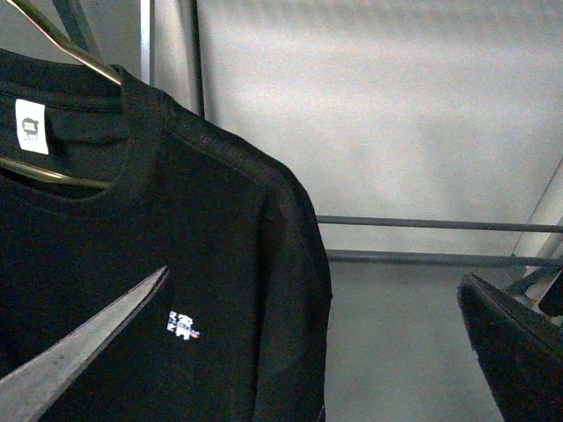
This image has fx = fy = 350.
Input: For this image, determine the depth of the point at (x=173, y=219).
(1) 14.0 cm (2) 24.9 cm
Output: 2
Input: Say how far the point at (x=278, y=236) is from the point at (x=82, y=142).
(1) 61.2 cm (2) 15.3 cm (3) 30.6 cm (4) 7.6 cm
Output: 2
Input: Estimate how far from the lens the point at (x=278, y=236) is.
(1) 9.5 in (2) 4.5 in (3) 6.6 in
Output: 1
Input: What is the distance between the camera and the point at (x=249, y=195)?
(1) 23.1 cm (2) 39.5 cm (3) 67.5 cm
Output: 1
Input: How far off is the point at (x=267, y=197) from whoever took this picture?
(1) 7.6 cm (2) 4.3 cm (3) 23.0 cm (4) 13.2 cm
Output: 3
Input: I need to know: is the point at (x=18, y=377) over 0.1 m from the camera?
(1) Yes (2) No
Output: 2
